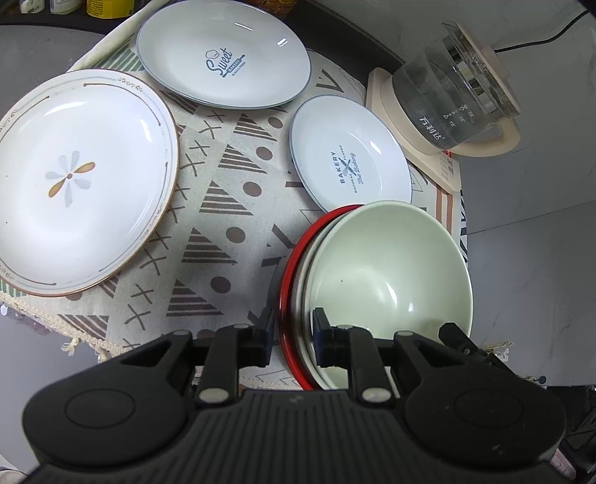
distance from the patterned tablecloth at pixel (223,230) to the red bowl at pixel (289,274): 3.8 inches
distance from the flower plate at pixel (82,178) to the pale green bowl at pixel (386,267): 10.4 inches
distance from the spot at pixel (75,292) to the spot at pixel (185,203): 4.6 inches
distance from the spot at pixel (194,176) to the spot at pixel (404,336): 8.2 inches
distance from the spot at pixel (451,332) to the spot at pixel (229,289): 7.2 inches
farther of the patterned tablecloth at pixel (223,230) and the red bowl at pixel (289,274): the patterned tablecloth
depth reading for the spot at pixel (185,203): 8.7 inches
